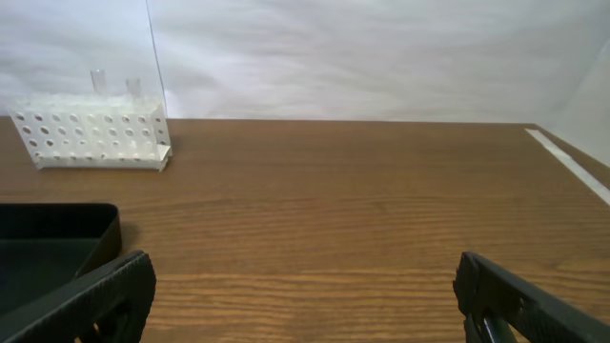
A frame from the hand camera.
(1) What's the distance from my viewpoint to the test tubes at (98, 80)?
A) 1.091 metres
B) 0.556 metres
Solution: B
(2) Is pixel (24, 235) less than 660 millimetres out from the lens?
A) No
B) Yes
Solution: B
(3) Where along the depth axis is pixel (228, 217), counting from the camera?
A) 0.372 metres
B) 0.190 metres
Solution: A
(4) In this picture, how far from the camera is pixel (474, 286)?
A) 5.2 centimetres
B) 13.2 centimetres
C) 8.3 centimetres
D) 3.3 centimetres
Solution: C
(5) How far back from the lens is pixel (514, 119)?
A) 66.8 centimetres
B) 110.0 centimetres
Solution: A
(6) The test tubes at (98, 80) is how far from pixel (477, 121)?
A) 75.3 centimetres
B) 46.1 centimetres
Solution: A
